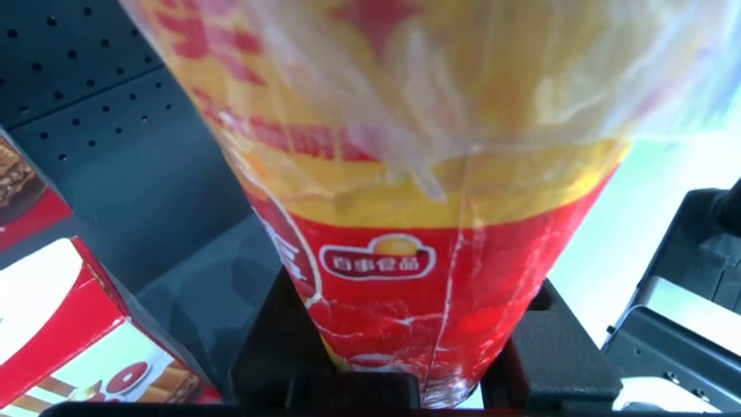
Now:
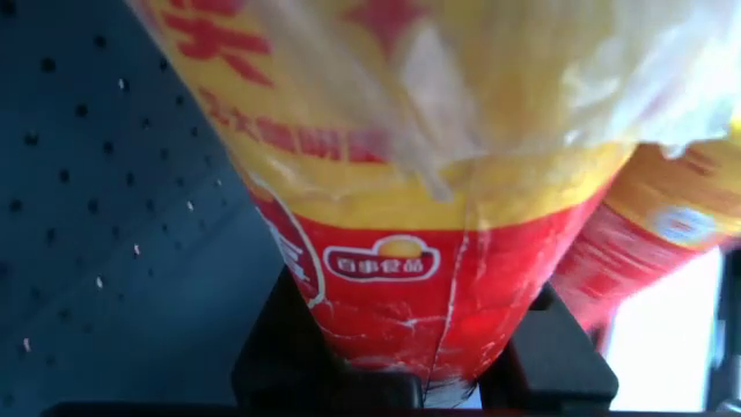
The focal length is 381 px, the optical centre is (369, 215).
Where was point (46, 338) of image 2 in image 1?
[119, 108]
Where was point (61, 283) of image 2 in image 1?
[135, 71]
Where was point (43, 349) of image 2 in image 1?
[116, 115]
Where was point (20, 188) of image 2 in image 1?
out of view
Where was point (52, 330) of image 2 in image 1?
[124, 104]
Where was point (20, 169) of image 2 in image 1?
out of view
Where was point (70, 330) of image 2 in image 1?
[133, 111]
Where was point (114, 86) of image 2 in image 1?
out of view
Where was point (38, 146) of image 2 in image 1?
out of view
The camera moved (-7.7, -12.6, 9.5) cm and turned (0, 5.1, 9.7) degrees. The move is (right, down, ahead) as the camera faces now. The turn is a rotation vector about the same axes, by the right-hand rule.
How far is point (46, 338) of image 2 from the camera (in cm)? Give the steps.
Same point in image 1: (119, 108)
Lens distortion: small
Corrected for the turn = (119, 108) rotated by (0, -5.1, -9.7) degrees = (51, 150)
Shift in y = 150 - 338 = -188 px
Pixels from centre = 150 - 215 = -65 px
Depth = (focal length * move down - pixels from centre * move ahead) / shift = (381 * (-12.6) - (-65) * 9.5) / (-188) = (-4800.6 - (-617.5)) / (-188) = -4183.1 / (-188) = 22.3 cm
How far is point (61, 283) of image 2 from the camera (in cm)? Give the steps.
Same point in image 1: (135, 71)
Lens distortion: small
Corrected for the turn = (135, 71) rotated by (0, -5.1, -9.7) degrees = (63, 109)
Shift in y = 109 - 283 = -174 px
Pixels from centre = 109 - 215 = -106 px
Depth = (focal length * move down - pixels from centre * move ahead) / shift = (381 * (-12.6) - (-106) * 9.5) / (-174) = (-4800.6 - (-1007)) / (-174) = -3793.6 / (-174) = 21.8 cm
